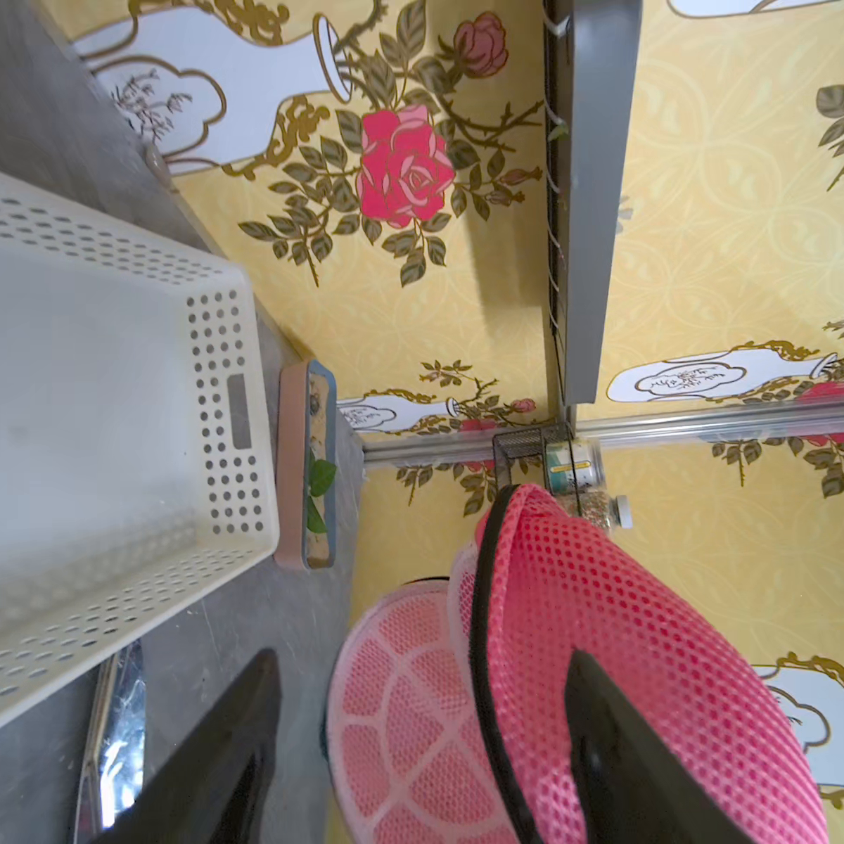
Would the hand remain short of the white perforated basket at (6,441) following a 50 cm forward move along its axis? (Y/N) N
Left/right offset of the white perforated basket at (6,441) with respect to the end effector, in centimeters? 26.5 left
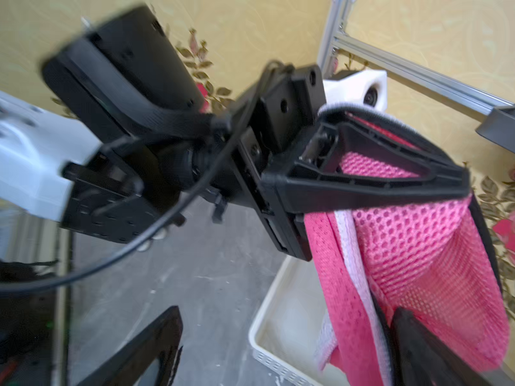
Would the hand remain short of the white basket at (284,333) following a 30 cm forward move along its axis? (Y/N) N
